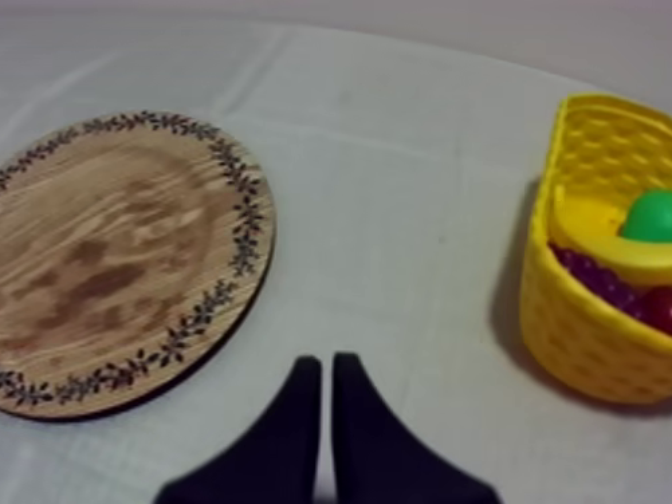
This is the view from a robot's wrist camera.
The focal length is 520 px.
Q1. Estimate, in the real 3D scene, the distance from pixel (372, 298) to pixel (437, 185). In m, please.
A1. It's about 0.127 m.

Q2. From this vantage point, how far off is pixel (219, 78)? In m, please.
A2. Roughly 0.522 m from the viewpoint.

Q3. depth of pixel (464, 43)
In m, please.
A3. About 0.561 m.

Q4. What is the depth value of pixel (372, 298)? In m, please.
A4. 0.356 m, roughly.

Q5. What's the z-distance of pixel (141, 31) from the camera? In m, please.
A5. It's roughly 0.596 m from the lens.

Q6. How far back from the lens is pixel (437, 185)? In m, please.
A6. It's roughly 0.427 m from the lens.

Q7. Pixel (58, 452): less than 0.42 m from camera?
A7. yes

